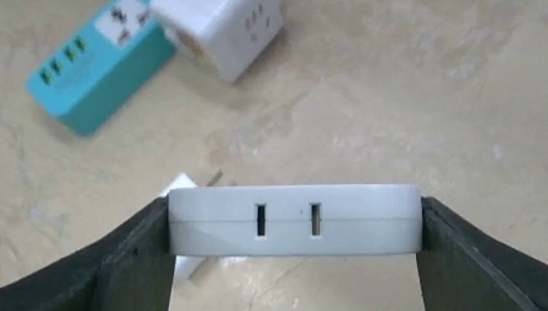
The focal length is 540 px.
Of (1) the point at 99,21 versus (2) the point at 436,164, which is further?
(1) the point at 99,21

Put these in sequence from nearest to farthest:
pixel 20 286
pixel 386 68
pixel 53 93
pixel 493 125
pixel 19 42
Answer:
pixel 20 286
pixel 493 125
pixel 386 68
pixel 53 93
pixel 19 42

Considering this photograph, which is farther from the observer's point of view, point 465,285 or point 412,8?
point 412,8

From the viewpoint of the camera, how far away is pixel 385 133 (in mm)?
315

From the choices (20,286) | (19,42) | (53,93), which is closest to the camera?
(20,286)

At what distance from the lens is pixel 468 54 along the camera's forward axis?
320 mm

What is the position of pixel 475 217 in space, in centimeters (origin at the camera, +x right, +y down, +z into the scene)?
(10.8, 3.3, 28.3)

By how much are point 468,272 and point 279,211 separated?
0.044m

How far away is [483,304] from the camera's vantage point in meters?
0.092

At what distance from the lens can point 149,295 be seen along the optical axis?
4.69 inches

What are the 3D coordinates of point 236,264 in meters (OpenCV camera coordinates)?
(-0.021, 0.061, 0.309)

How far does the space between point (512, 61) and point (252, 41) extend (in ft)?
0.527

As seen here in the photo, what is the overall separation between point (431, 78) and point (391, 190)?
0.216 m

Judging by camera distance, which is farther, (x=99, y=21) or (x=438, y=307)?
(x=99, y=21)

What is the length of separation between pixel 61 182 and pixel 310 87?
0.176 m

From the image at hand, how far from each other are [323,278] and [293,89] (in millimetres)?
121

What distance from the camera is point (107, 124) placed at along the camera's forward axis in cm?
37.2

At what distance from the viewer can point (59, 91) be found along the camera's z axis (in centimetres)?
35.2

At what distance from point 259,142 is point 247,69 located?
56 millimetres

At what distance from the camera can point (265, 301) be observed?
0.296 metres

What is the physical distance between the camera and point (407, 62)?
0.329 metres

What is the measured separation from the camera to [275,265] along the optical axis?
0.992ft

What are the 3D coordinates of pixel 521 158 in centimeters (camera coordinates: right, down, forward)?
(13.7, 0.2, 28.8)
